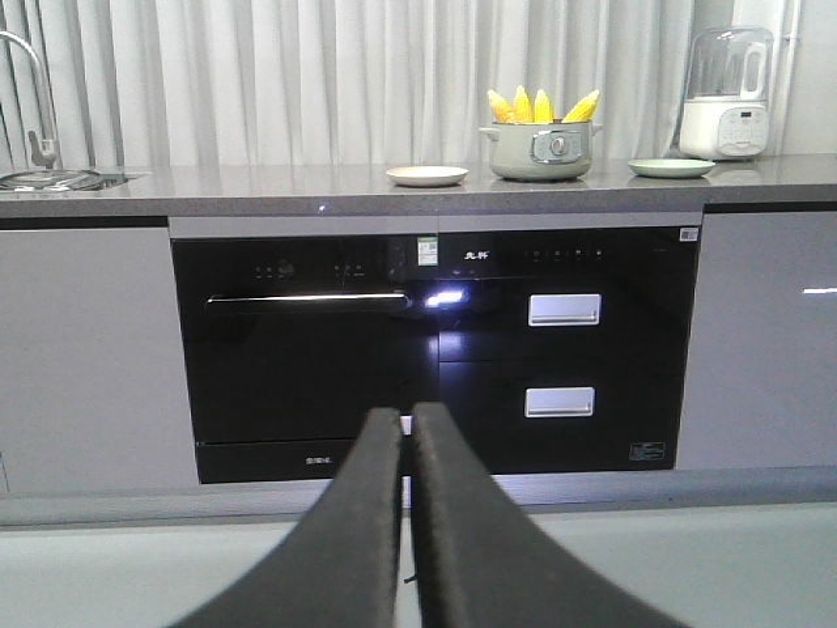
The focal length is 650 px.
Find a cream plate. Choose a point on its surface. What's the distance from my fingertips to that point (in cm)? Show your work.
Where the fingertips would meet: at (404, 447), depth ≈ 12.0 cm
Cream plate: at (425, 175), depth ≈ 156.6 cm
Forward = object depth - fingertip depth = 156.6 - 12.0 = 144.6 cm
Right of the fingertips ≈ 5.4 cm
Down from the fingertips ≈ -29.6 cm
Straight-line distance = √(forward² + right² + down²) = √(144.6² + 5.4² + (-29.6)²) = 147.7 cm
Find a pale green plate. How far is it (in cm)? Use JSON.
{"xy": [670, 168], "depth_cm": 153.1}
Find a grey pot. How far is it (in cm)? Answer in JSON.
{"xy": [539, 149], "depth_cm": 145.1}
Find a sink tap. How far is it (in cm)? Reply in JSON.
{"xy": [47, 123], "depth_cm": 185.9}
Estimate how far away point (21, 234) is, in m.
1.362
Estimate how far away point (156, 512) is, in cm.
159.4
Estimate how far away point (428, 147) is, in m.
1.959
